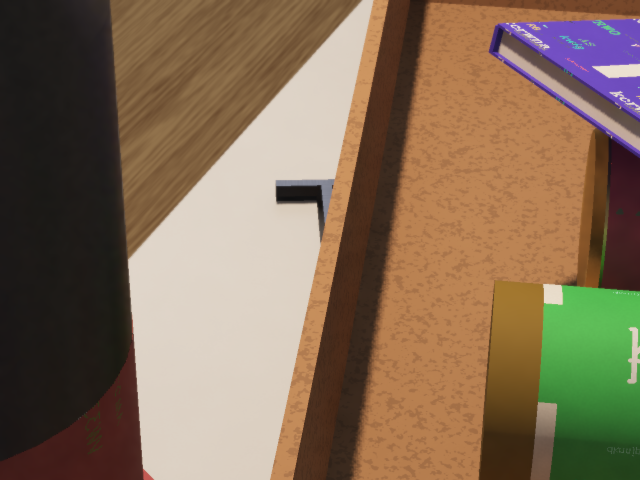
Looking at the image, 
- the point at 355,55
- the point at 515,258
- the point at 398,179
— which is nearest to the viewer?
the point at 515,258

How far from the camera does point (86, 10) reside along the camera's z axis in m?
0.301

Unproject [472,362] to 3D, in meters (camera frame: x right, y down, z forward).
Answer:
(0.053, 0.043, 0.589)

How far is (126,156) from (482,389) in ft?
4.742

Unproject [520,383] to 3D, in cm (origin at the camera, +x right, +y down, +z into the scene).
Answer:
(5.9, 4.2, 49.2)

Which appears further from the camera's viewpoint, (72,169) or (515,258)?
(515,258)

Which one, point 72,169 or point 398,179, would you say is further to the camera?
point 398,179

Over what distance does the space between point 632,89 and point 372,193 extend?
5.76 inches

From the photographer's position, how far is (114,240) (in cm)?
33.0

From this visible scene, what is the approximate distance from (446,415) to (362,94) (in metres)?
0.118

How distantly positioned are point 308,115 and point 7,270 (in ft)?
1.432

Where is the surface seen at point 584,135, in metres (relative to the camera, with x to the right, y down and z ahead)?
(0.112, -0.044, 0.714)

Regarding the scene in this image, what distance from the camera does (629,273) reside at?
22.05 inches

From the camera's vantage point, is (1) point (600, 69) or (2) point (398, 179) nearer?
(1) point (600, 69)

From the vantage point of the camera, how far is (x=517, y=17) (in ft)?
2.628

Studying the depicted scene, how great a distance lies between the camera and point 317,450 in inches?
19.74

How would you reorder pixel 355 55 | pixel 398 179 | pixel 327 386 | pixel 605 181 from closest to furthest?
1. pixel 327 386
2. pixel 605 181
3. pixel 398 179
4. pixel 355 55

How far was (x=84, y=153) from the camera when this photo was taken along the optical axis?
307 mm

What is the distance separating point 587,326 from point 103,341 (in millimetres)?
205

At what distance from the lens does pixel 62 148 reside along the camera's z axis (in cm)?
30.0

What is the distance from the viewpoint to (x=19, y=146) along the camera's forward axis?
0.291 meters

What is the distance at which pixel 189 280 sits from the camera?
632 millimetres

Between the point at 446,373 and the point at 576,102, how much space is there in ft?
0.354
